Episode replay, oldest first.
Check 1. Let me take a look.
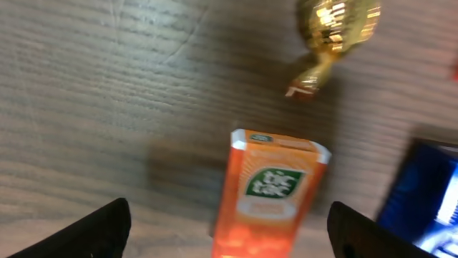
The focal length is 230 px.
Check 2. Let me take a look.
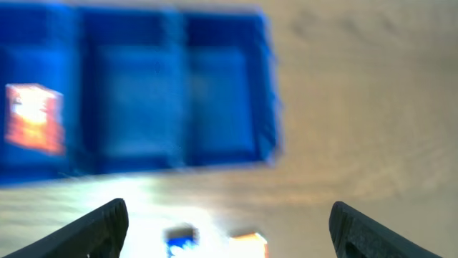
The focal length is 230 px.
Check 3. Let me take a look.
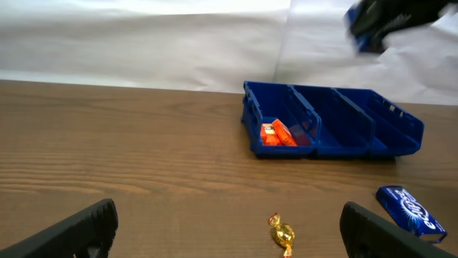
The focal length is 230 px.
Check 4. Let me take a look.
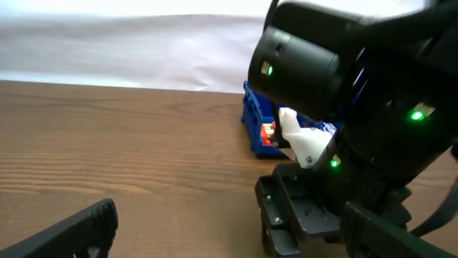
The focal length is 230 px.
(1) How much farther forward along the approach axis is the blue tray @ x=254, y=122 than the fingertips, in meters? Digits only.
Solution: 0.294
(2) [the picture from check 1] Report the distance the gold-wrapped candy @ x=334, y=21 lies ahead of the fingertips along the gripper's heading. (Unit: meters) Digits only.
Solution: 0.018
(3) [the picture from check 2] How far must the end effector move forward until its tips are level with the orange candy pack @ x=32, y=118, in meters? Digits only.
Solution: 0.141
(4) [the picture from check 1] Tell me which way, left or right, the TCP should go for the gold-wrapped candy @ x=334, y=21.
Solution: right
